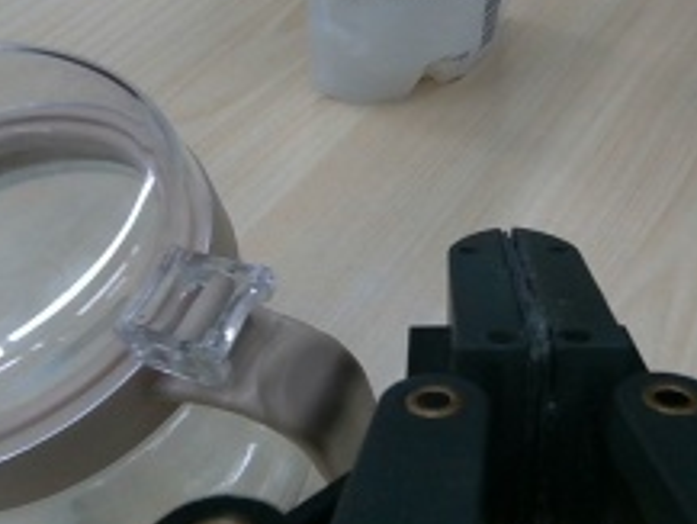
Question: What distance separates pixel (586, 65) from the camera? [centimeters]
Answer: approximately 27.5 cm

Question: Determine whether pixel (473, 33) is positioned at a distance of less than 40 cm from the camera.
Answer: yes

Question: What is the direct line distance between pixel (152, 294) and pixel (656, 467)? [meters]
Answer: approximately 0.084 m

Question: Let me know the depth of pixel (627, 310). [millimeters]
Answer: approximately 211 mm

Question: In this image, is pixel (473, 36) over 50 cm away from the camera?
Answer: no

